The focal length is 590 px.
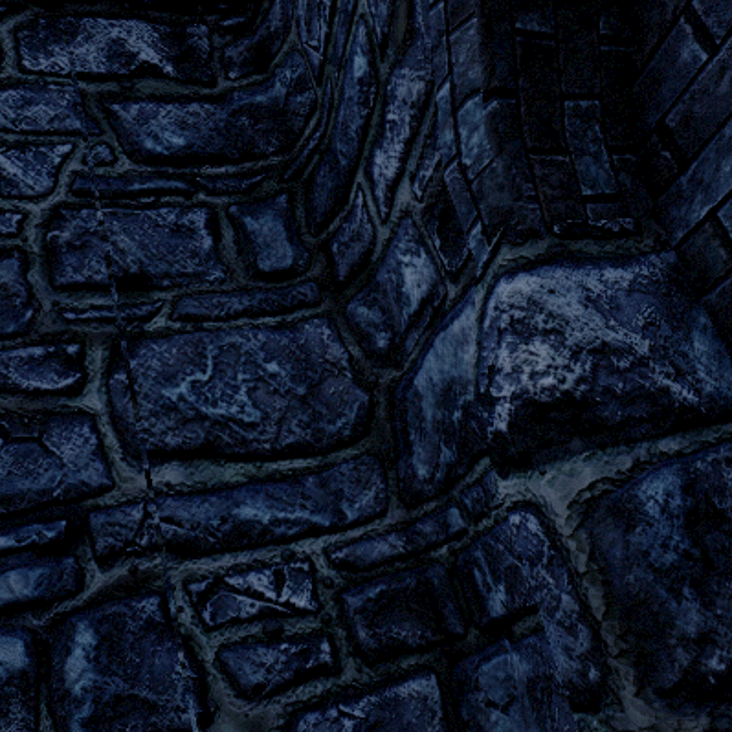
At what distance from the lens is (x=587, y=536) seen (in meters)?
1.41

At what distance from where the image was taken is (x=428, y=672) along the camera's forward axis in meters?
2.52

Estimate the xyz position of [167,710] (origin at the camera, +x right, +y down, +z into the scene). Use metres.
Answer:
(-0.80, 1.41, 2.30)

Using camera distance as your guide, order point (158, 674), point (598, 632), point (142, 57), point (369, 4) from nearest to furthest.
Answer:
point (598, 632), point (158, 674), point (369, 4), point (142, 57)

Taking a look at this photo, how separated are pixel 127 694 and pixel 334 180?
8.93 feet

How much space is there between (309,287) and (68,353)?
1252 mm

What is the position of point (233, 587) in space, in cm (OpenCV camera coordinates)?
(-59, 101, 259)

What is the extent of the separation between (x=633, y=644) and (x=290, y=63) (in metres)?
3.74

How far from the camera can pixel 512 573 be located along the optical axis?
2166 mm

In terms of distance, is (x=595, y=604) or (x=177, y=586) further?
(x=177, y=586)

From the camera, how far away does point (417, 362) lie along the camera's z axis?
276 centimetres

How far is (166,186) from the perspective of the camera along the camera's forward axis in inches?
142

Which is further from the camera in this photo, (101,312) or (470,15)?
(101,312)

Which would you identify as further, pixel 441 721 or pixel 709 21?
pixel 441 721

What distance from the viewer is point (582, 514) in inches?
56.5

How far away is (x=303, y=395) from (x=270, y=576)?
960mm

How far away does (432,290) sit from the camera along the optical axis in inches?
99.8

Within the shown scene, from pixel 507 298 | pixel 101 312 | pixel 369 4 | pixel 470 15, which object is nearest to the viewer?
pixel 507 298

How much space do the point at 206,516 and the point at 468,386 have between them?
53.7 inches

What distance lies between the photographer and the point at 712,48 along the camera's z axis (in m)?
1.76

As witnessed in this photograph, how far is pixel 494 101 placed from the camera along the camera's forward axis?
6.15ft

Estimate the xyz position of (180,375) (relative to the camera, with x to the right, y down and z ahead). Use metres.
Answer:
(-0.91, 0.07, 3.05)

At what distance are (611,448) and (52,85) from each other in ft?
12.4
